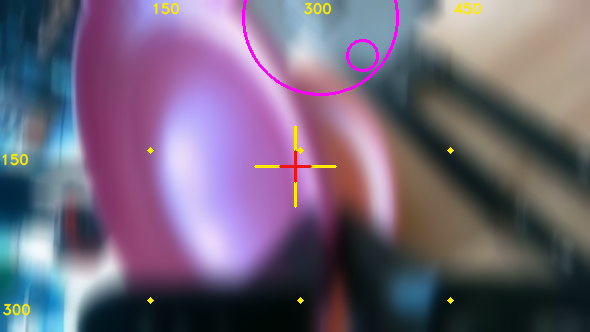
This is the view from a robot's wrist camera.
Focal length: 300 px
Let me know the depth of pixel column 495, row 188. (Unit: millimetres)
approximately 109 millimeters

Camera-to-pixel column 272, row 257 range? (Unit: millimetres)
approximately 66 millimeters

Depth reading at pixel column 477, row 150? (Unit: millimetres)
approximately 285 millimeters

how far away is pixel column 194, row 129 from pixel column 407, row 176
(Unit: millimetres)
approximately 118 millimeters

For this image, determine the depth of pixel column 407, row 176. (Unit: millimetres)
approximately 164 millimeters

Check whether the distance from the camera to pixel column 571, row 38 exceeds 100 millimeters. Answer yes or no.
yes

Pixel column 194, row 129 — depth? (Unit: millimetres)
approximately 159 millimeters

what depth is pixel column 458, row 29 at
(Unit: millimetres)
approximately 337 millimeters

